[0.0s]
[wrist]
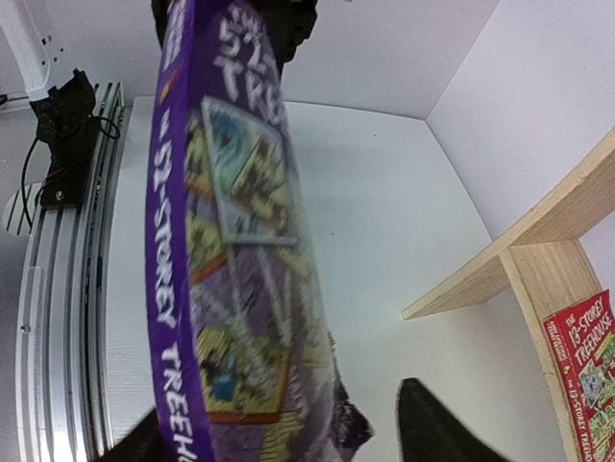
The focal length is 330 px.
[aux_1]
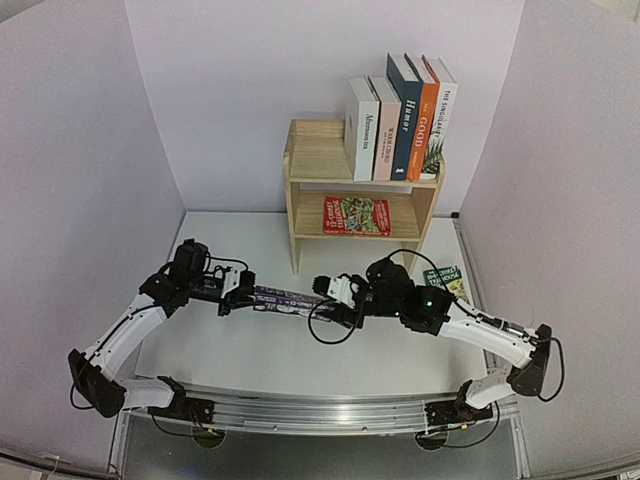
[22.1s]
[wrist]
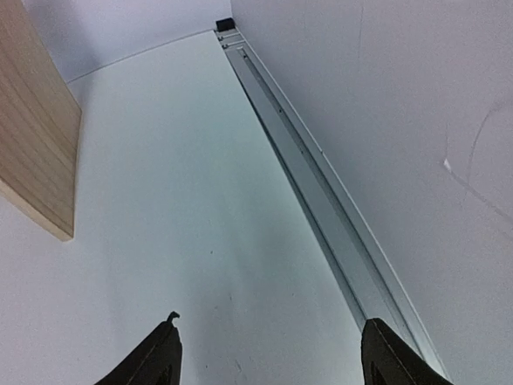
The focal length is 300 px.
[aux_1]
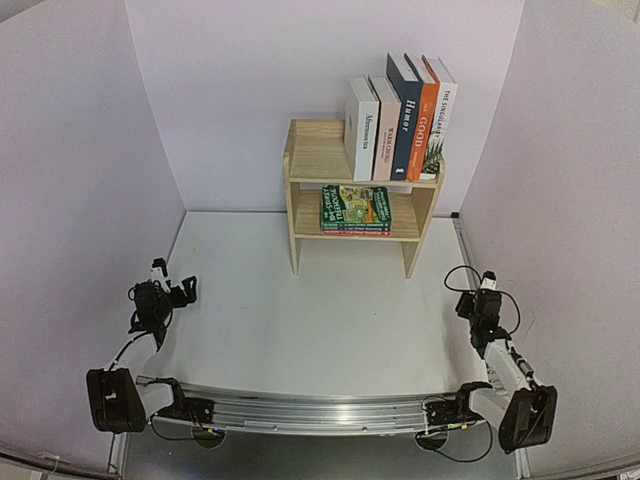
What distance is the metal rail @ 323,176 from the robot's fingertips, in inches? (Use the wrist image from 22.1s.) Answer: Roughly 8.2 inches.
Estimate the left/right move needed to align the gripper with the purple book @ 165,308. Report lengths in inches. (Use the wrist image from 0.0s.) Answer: Left by 1.1 inches.
